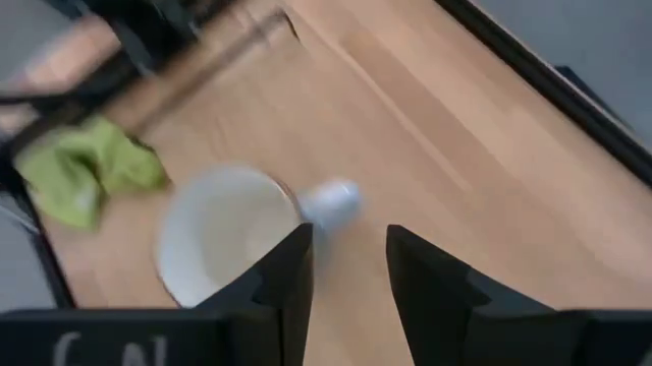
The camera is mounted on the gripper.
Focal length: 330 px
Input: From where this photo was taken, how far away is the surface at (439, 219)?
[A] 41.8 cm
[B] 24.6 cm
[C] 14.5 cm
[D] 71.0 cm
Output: [A] 41.8 cm
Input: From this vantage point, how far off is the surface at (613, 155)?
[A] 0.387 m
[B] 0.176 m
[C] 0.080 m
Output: [A] 0.387 m
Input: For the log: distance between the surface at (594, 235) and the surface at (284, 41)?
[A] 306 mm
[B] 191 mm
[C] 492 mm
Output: [C] 492 mm
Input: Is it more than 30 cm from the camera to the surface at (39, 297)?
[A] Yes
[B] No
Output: [A] Yes
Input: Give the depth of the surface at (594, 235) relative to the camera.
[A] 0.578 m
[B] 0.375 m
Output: [B] 0.375 m
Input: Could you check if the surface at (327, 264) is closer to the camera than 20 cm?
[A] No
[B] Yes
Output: [A] No
